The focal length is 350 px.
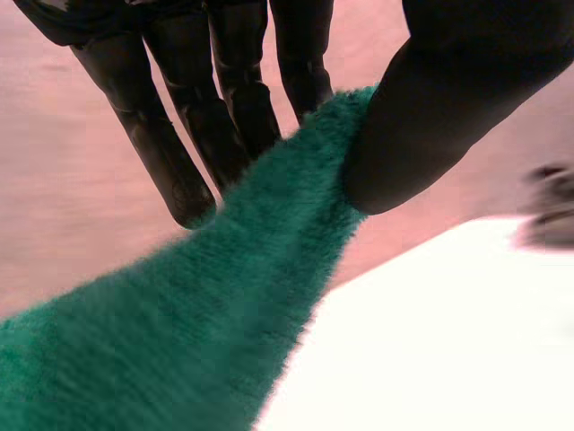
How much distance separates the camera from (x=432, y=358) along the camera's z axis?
374 mm

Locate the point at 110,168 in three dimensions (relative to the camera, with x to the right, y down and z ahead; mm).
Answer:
(-269, -76, 532)

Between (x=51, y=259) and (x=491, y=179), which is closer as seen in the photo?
(x=51, y=259)

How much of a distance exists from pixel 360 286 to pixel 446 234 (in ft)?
0.97

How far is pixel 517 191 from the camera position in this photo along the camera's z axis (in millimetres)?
1002

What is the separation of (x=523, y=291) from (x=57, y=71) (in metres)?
0.71

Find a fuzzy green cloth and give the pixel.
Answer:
(189, 333)

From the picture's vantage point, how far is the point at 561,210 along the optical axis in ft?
1.75

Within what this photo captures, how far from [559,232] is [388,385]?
386 mm

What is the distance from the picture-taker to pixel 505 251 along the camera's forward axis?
59.4cm

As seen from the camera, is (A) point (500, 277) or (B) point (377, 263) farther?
(B) point (377, 263)

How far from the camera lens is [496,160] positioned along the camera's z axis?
960 mm

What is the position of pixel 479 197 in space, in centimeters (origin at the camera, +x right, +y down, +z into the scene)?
(50.4, -5.4, 92.2)

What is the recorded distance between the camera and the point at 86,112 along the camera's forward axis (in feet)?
1.70

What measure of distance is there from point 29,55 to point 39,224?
0.24m

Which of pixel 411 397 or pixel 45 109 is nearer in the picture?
pixel 411 397

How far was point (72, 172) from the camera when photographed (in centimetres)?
50.9

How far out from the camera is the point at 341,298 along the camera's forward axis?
62.8 cm
